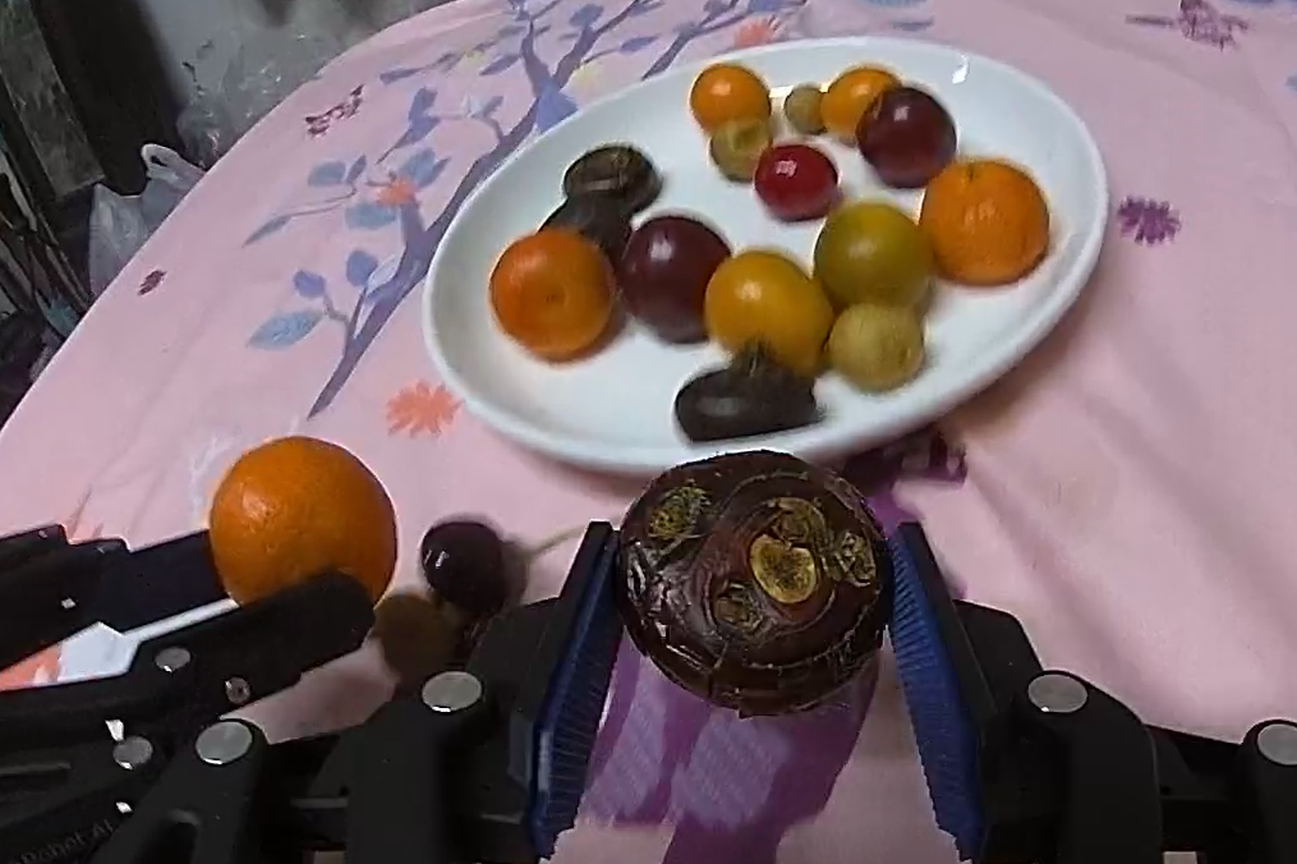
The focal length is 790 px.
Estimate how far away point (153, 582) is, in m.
0.138
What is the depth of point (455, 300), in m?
0.287
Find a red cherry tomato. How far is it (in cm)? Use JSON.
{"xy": [799, 180], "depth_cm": 29.6}
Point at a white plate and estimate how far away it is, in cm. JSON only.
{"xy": [607, 405], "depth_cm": 25.8}
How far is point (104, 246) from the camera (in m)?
0.959
